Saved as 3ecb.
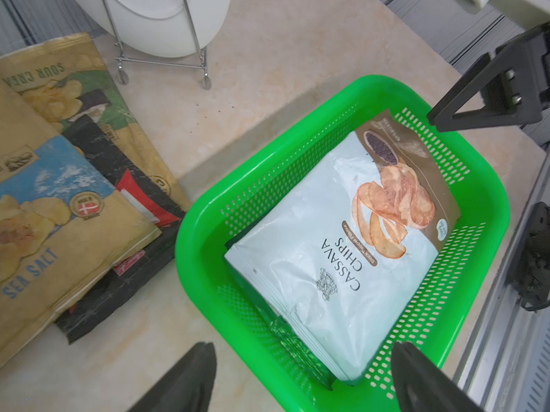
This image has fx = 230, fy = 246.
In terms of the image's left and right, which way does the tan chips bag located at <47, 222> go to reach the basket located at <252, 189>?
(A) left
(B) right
B

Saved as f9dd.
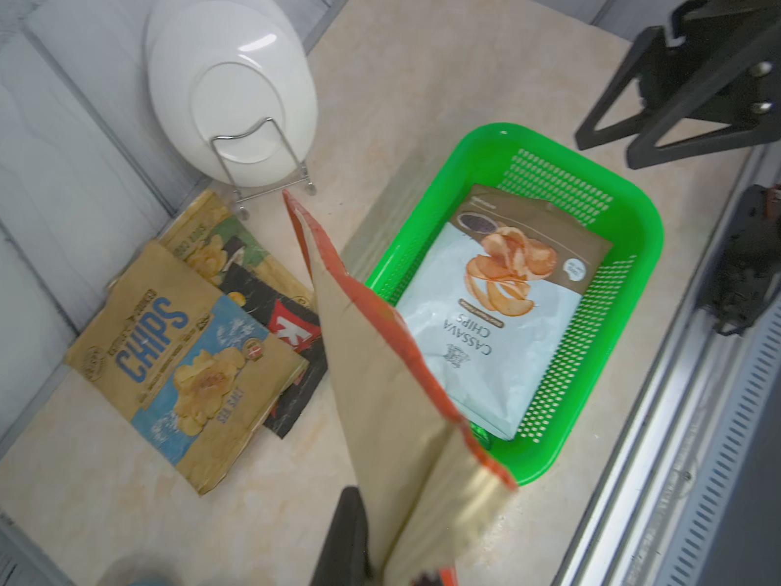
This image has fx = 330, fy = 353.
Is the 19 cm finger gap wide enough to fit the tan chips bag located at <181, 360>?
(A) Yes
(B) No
B

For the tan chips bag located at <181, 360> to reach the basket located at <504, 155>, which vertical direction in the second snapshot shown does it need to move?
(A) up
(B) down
A

